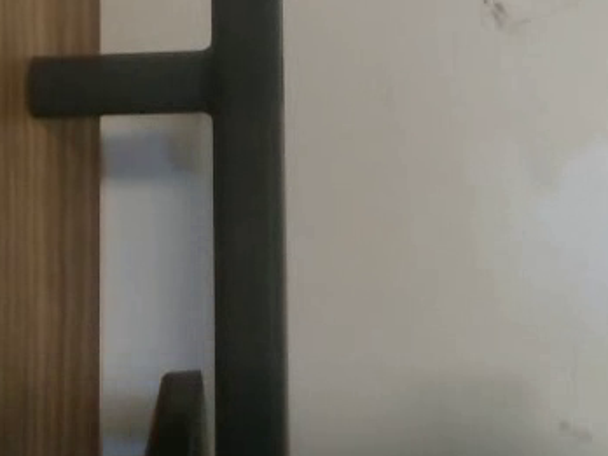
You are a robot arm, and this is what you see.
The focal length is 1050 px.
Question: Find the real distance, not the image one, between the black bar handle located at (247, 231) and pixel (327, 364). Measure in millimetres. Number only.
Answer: 76

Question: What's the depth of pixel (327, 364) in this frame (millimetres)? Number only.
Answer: 284

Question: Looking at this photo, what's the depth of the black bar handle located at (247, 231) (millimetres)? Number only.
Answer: 220

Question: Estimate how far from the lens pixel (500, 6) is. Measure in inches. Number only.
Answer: 11.2

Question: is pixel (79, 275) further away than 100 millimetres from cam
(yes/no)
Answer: yes

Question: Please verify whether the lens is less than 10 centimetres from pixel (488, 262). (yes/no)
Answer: no

